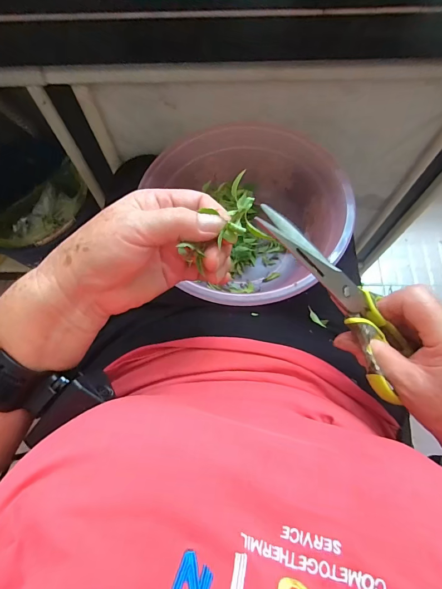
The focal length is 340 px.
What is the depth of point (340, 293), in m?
0.237
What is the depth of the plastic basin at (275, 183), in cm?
45.1
